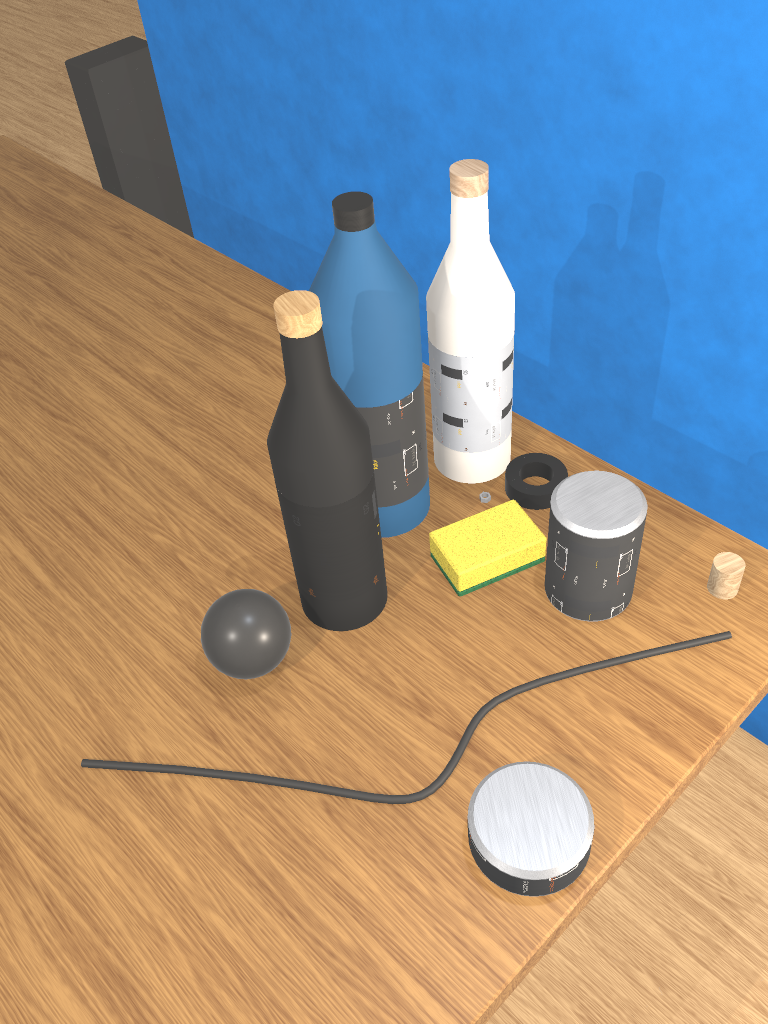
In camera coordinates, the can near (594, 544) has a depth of 72.3cm.
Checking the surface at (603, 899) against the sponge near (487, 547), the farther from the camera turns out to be the surface at (603, 899).
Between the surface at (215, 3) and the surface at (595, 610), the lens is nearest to the surface at (595, 610).
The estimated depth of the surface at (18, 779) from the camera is 73.0cm.
